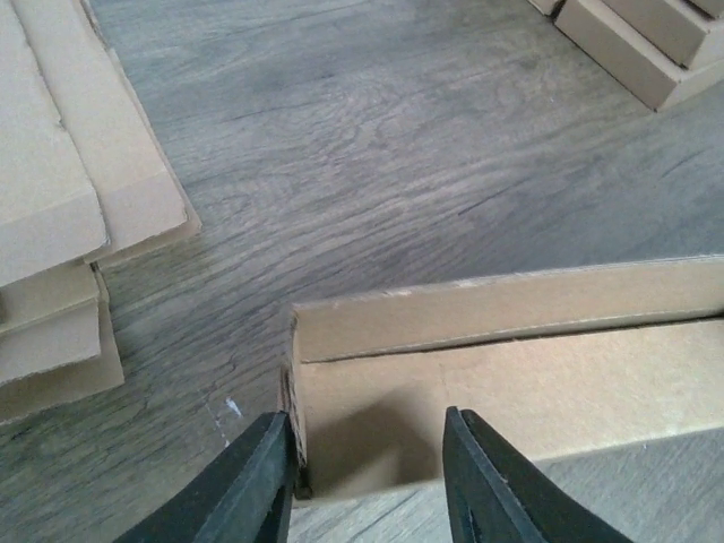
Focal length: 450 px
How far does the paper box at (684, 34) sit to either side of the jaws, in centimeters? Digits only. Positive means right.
26.6
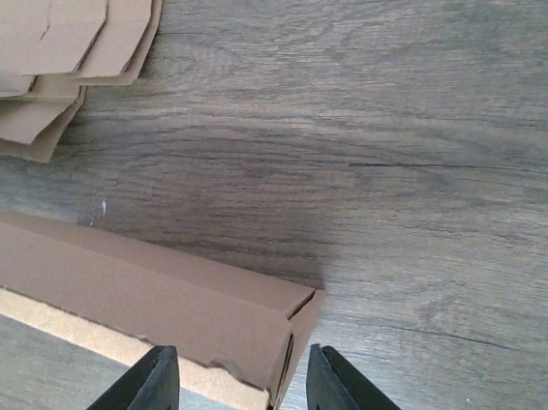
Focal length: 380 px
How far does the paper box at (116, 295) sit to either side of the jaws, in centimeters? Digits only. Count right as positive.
-4.5
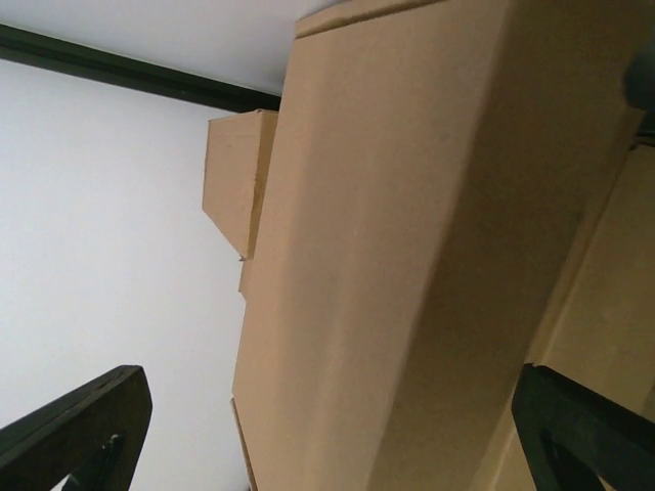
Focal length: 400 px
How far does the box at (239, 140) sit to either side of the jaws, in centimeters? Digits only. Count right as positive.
-6.4
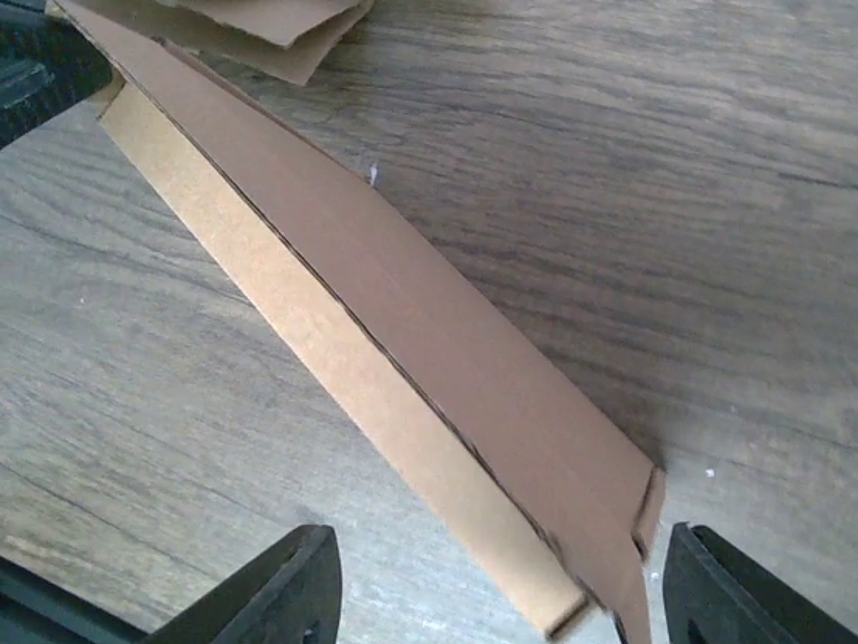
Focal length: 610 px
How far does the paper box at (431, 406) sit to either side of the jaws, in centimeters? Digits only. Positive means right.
-1.6
